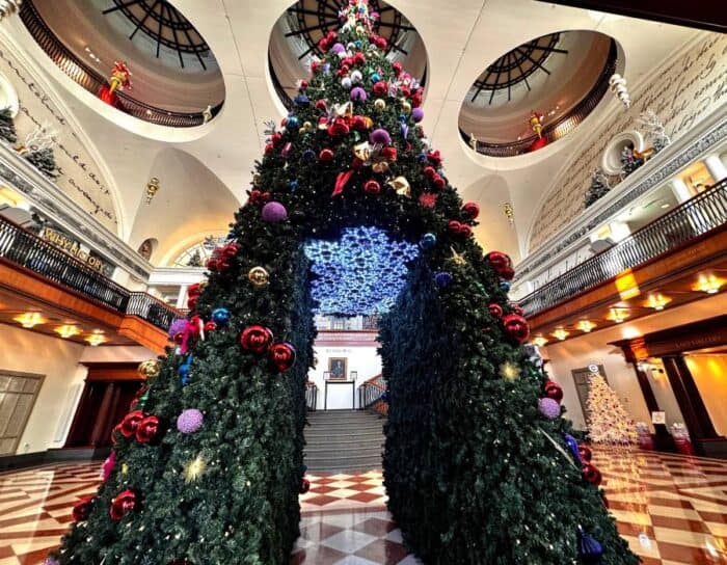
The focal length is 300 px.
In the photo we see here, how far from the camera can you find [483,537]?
133cm

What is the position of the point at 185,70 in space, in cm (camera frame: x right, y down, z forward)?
(-634, -756, 1066)

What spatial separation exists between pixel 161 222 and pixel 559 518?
41.8 feet

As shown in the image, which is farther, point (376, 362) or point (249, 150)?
point (376, 362)

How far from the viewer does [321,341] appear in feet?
39.6

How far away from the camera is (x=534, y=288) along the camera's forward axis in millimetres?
10570

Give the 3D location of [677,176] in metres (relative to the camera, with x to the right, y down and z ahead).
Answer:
(6.48, -2.20, 6.18)

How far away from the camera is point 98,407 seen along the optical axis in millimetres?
7883

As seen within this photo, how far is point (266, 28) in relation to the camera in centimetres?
714

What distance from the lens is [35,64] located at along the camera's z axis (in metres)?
6.92

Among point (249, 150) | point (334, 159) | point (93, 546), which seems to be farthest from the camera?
point (249, 150)

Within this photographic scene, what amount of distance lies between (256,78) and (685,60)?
33.5ft

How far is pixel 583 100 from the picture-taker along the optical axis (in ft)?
31.0

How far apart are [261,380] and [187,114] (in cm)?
1145

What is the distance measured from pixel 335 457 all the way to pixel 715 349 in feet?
26.4

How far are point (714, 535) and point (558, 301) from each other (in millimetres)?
6266

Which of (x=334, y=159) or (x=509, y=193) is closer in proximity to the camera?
(x=334, y=159)

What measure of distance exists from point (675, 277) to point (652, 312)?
214 centimetres

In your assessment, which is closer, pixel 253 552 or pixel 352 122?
pixel 253 552

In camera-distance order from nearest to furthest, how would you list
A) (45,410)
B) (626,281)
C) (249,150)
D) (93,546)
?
(93,546), (626,281), (45,410), (249,150)

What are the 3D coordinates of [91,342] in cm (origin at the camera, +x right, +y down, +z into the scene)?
(-701, 154, 773)

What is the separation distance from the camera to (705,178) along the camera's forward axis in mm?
6086

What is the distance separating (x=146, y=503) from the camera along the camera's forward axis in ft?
3.50
